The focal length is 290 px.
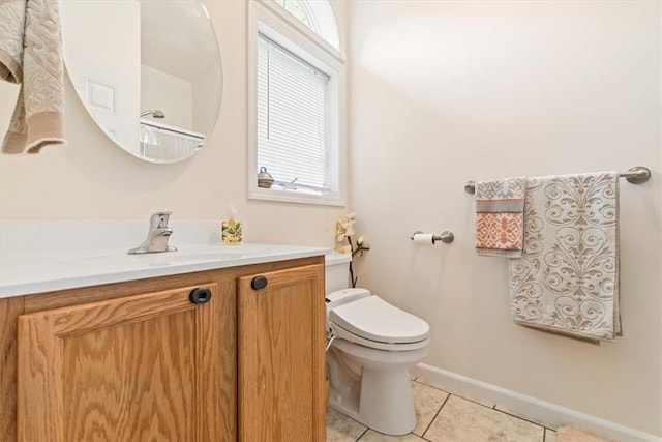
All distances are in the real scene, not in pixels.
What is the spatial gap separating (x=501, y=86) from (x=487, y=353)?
133 centimetres

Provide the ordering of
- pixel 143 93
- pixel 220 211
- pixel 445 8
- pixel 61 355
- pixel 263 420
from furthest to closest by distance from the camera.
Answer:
pixel 445 8 → pixel 220 211 → pixel 143 93 → pixel 263 420 → pixel 61 355

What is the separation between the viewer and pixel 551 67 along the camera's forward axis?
4.28 ft

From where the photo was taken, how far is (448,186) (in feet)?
5.19

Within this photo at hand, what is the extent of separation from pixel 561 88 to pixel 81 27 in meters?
1.85

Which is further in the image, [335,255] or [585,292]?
[335,255]

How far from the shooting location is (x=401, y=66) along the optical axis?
177 centimetres

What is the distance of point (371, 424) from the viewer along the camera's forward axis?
1277mm

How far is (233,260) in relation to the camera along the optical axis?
720 mm

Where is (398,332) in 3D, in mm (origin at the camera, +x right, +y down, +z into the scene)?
(273, 451, 1175)

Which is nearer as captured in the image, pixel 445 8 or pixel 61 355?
pixel 61 355

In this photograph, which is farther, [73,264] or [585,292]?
[585,292]

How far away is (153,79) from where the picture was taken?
110 cm

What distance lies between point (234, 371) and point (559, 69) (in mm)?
1720

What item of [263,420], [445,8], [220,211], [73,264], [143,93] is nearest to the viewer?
[73,264]

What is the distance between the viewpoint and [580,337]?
124cm

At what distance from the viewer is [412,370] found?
5.61 feet

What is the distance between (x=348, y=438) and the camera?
122 cm

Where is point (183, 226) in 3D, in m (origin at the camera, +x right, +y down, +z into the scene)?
(-0.58, 0.02, 1.14)

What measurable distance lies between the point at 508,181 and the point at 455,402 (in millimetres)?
1103

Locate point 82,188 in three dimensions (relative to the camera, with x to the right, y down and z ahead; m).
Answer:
(-0.78, -0.10, 0.92)

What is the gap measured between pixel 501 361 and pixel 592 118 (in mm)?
1169

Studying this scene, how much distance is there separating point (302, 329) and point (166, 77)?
1082 mm
